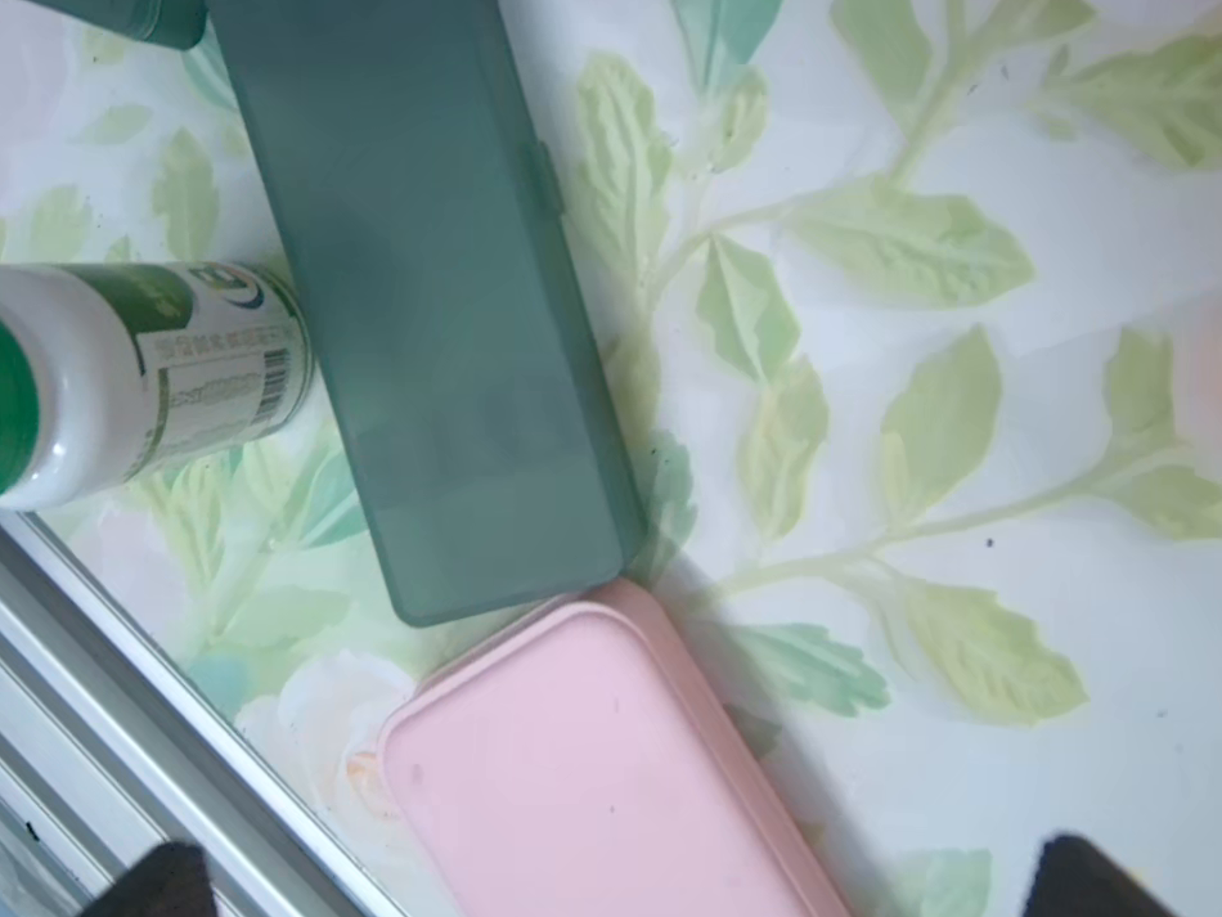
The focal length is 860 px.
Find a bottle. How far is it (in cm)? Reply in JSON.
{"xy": [16, 387], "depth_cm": 16.8}
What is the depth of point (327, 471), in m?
0.266
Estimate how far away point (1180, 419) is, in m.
0.209
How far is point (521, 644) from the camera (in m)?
0.226
